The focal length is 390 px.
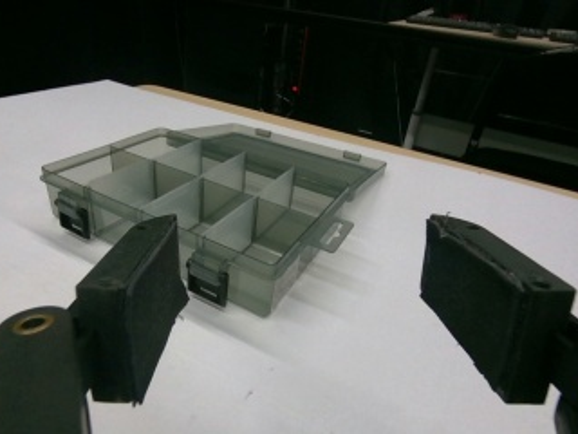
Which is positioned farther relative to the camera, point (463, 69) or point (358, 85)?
point (358, 85)

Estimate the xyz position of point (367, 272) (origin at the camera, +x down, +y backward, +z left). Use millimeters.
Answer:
(40, -287, -56)

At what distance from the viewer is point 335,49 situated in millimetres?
1815

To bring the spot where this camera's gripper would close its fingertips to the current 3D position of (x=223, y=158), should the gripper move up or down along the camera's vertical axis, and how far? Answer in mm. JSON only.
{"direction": "up", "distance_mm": 60}

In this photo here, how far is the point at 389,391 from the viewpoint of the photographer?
204 mm

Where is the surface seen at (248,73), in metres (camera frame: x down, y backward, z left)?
(-0.655, -1.780, 0.186)

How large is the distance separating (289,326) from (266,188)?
104 millimetres

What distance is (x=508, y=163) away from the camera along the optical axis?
3.849ft

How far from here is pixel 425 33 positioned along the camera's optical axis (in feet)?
3.97

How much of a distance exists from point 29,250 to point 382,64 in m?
1.78

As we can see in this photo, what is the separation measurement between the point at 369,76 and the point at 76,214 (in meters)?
1.76

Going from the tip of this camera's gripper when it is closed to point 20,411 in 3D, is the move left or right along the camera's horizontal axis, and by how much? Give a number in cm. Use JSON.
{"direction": "left", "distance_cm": 3.5}

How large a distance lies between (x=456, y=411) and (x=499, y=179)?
34.6 centimetres

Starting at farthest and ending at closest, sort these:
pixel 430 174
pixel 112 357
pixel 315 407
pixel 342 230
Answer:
pixel 430 174
pixel 342 230
pixel 315 407
pixel 112 357

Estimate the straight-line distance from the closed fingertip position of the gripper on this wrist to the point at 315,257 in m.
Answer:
0.18

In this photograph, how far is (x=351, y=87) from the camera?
1.86 m

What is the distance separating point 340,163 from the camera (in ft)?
1.45

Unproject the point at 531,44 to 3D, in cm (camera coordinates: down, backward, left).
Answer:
(-47.2, -110.1, -66.3)

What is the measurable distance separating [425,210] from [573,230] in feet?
0.46

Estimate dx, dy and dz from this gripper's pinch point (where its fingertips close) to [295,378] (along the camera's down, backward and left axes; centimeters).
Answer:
(7.7, -9.0, 0.0)

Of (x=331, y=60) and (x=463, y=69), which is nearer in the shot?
(x=463, y=69)

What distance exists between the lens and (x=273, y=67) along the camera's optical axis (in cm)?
183.9

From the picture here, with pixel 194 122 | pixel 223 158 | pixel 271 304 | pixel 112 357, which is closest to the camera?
pixel 112 357

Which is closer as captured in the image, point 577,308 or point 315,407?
point 315,407

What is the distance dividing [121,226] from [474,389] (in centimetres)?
23.2

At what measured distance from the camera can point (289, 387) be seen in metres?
0.20

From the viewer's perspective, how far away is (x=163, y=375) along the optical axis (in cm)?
19.4
